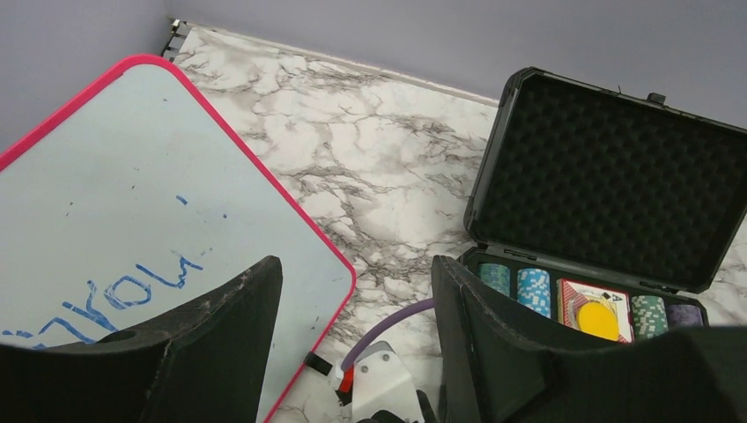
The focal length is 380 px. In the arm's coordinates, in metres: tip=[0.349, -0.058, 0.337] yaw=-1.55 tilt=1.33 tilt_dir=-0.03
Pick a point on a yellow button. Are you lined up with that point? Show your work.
Yellow button: pixel (597, 322)
Where the gripper would land if it went straight down: (313, 353)
Error right in the picture ≈ 0.314 m
Error up in the picture ≈ 0.029 m
Picture right, in the arm's axes = (cos(yaw), sin(yaw)) = (cos(-1.55), sin(-1.55)) = (0.021, -1.000)
Picture up, in the arm's axes = (-sin(yaw), cos(yaw)) = (1.000, 0.021)
Move = error right × picture right + error up × picture up = 0.314 × (0.021, -1.000) + 0.029 × (1.000, 0.021) = (0.036, -0.313) m
Goal = tip + move = (0.349, -0.058) + (0.036, -0.313) = (0.385, -0.371) m
Length of the move = √(0.036² + (-0.313)²) = 0.315 m
Lined up (within 0.02 m)? 0.315 ≥ 0.02, so no
